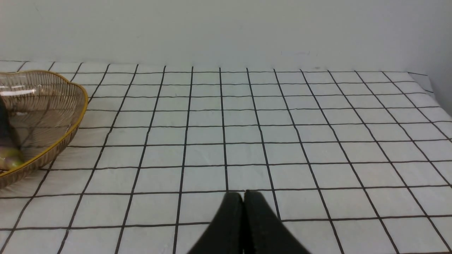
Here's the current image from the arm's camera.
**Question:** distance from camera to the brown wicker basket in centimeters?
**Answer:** 43.8 cm.

